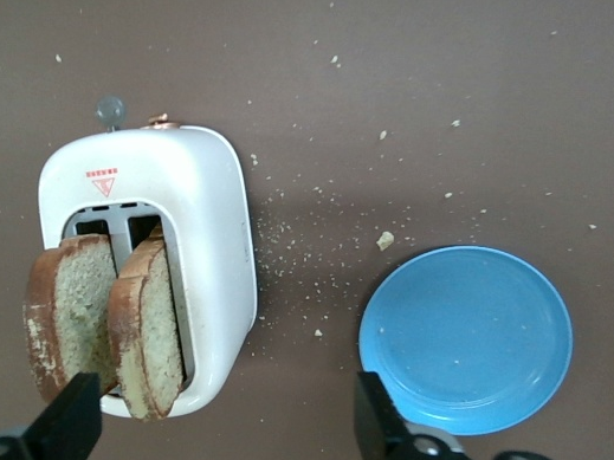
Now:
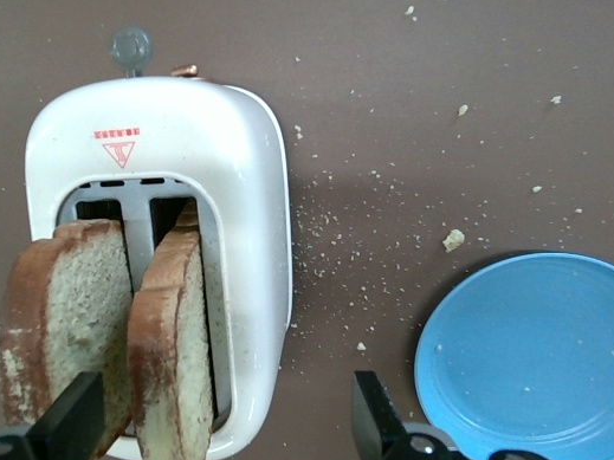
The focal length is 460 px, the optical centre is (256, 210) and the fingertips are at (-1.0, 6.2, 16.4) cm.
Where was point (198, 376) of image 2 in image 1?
[166, 344]
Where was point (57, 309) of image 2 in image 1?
[62, 293]
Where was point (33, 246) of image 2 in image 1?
[45, 253]
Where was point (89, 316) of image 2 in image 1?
[85, 300]
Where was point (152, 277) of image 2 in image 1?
[125, 270]
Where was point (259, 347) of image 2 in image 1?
[213, 322]
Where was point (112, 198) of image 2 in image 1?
[101, 218]
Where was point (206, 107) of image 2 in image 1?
[164, 150]
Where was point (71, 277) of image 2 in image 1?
[71, 273]
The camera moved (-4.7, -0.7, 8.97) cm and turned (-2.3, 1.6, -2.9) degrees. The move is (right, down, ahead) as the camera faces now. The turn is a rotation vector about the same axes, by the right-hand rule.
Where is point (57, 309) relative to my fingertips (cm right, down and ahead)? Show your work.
In image 1: (62, 293)
Lens distortion: small
With the camera's turn undone = (62, 293) rotated by (2.3, -1.6, 2.9) degrees = (44, 265)
Parallax in y = 265 - 309 = -44 px
Pixels from centre = 265 - 210 = 55 px
Depth = (focal length * move down - pixels from centre * move ahead) / parallax = (460 * (-0.7) - 55 * 8.97) / (-44) = (-322 - 493.35) / (-44) = -815.35 / (-44) = 18.5 cm
Right of the camera = (x - centre x) * depth / focal length = (57 - 256) * 18.5 / 460 = -8.0 cm
Down from the camera = (y - centre y) * depth / focal length = (309 - 210) * 18.5 / 460 = 4.0 cm
Offset = (right, down, depth) - fingertips = (-8.0, 4.0, 18.5) - (-1.0, 6.2, 16.4) = (-7.0, -2.2, 2.1) cm
Between the fingers? no
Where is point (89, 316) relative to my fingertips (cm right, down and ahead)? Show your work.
In image 1: (85, 300)
Lens distortion: small
With the camera's turn undone = (85, 300) rotated by (2.3, -1.6, 2.9) degrees = (68, 273)
Parallax in y = 273 - 316 = -43 px
Pixels from centre = 273 - 210 = 63 px
Depth = (focal length * move down - pixels from centre * move ahead) / parallax = (460 * (-0.7) - 63 * 8.97) / (-43) = (-322 - 565.11) / (-43) = -887.11 / (-43) = 20.6 cm
Right of the camera = (x - centre x) * depth / focal length = (89 - 256) * 20.6 / 460 = -7.5 cm
Down from the camera = (y - centre y) * depth / focal length = (316 - 210) * 20.6 / 460 = 4.7 cm
Offset = (right, down, depth) - fingertips = (-7.5, 4.7, 20.6) - (-1.0, 6.2, 16.4) = (-6.5, -1.5, 4.2) cm
Between the fingers? no
